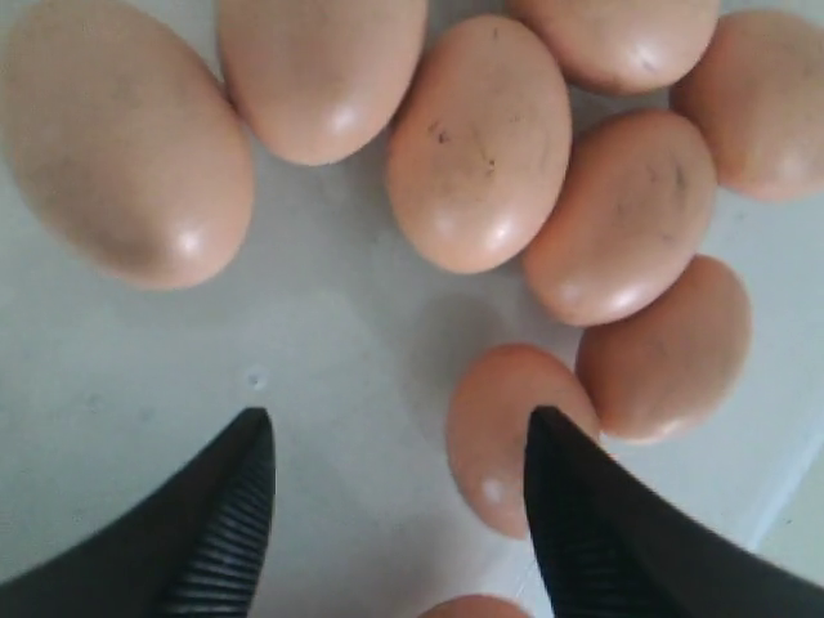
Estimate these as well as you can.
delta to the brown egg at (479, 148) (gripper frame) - 1 inch to the right / 2 inches up / 1 inch forward.
